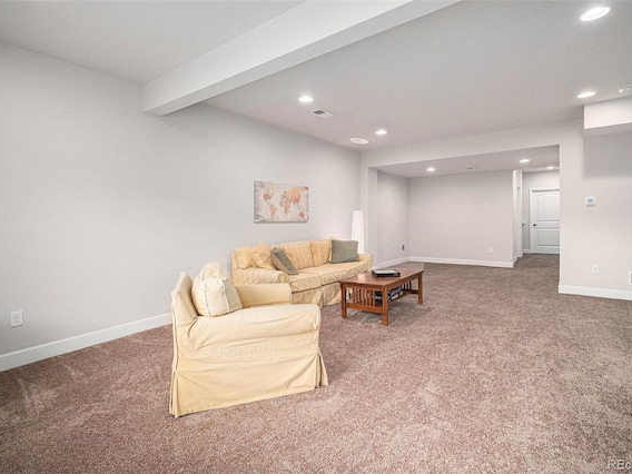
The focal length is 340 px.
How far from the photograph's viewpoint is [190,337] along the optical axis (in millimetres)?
2066

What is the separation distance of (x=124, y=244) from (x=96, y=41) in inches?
73.3

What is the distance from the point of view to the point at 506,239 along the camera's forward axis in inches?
309

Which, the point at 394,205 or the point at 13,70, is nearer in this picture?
the point at 13,70

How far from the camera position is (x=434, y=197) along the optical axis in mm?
8955

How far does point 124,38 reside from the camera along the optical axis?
2779mm

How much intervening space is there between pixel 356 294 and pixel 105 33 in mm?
3424

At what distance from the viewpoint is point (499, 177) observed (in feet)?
26.2

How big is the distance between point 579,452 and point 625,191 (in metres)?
4.55

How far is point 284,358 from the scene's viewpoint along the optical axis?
2285 millimetres

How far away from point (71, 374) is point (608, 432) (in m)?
3.66

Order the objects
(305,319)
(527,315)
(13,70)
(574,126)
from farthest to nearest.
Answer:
(574,126), (527,315), (13,70), (305,319)

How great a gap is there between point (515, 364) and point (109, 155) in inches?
166

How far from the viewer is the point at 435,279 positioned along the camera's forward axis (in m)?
6.41

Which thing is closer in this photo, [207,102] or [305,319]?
[305,319]

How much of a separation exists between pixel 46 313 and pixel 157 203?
146cm

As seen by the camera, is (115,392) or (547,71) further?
(547,71)

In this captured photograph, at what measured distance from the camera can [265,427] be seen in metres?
1.94

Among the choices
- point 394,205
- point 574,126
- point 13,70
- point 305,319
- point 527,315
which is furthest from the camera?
point 394,205

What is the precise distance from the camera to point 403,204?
9077 millimetres

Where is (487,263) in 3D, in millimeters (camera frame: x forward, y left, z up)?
(8126, -4207, -638)

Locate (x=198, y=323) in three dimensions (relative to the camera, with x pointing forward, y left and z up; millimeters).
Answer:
(2102, 722, -533)

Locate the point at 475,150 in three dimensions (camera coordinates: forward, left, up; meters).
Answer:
(5.79, -2.78, 1.50)
